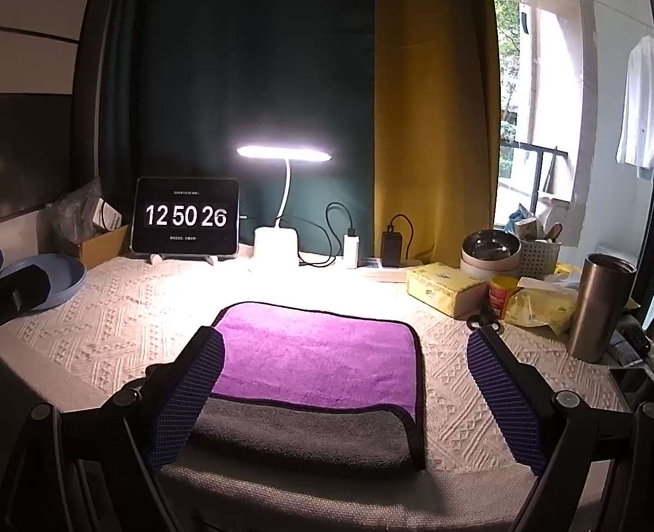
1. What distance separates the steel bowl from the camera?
The steel bowl sits 61.4 centimeters from the camera.
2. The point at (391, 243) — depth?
From the viewpoint of this photo, the point at (391, 243) is 66.8 centimeters away.
